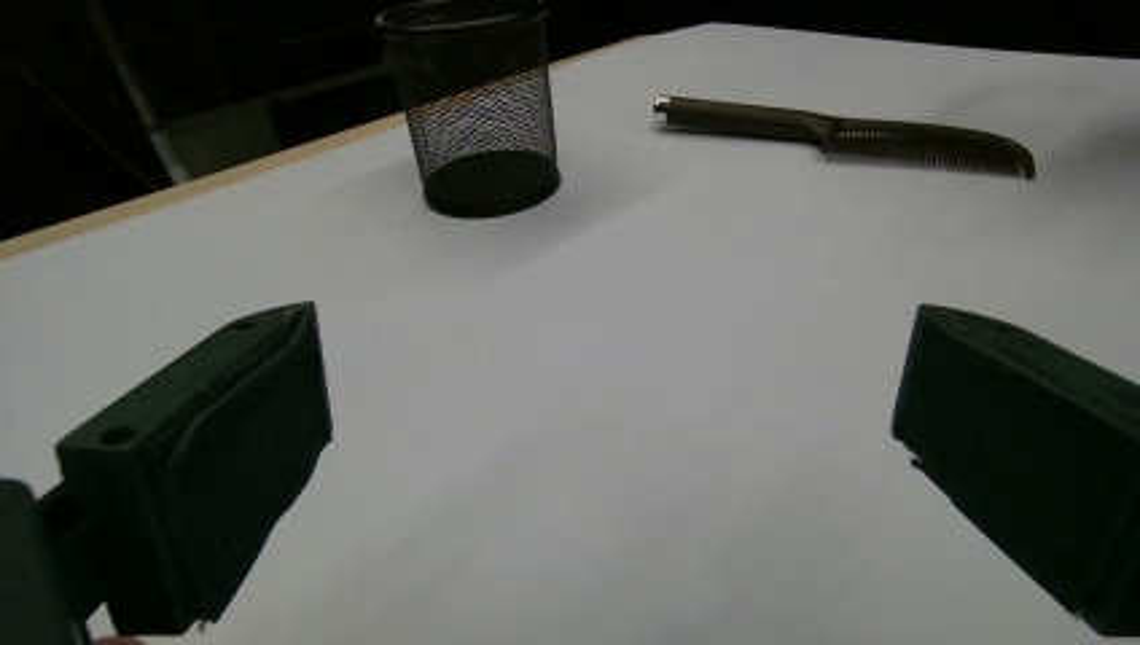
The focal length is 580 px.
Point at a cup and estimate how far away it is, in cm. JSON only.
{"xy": [463, 44], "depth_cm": 27.5}
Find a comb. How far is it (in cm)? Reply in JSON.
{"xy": [953, 149], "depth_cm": 33.6}
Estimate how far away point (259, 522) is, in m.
0.073
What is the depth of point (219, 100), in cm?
143.5
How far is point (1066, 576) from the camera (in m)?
0.067
